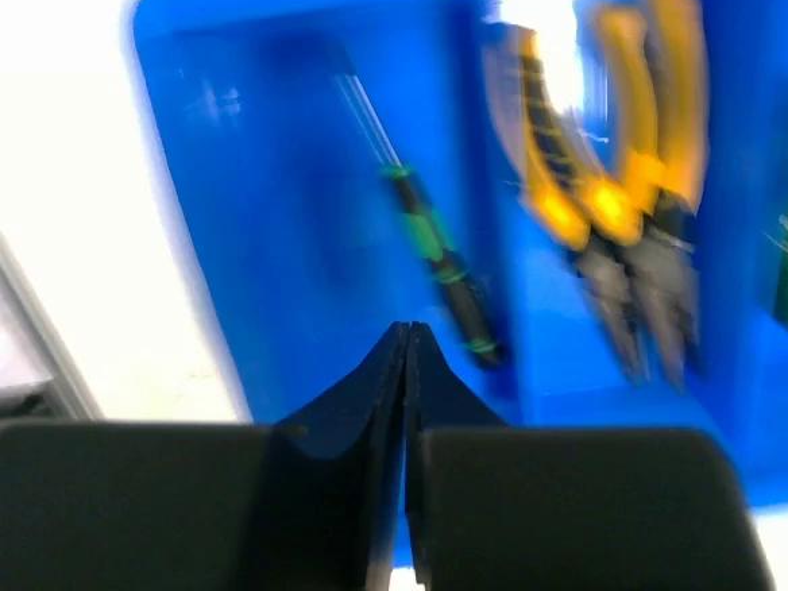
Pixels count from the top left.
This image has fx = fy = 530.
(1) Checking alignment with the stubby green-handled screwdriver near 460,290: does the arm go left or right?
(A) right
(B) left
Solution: (A) right
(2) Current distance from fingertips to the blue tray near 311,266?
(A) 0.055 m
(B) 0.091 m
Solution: (B) 0.091 m
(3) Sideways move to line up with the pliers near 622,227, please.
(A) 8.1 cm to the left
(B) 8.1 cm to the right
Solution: (B) 8.1 cm to the right
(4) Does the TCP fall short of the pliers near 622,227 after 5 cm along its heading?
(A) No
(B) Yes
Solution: (B) Yes
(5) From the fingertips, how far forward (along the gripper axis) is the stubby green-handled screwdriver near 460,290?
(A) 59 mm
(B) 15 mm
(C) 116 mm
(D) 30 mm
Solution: (A) 59 mm
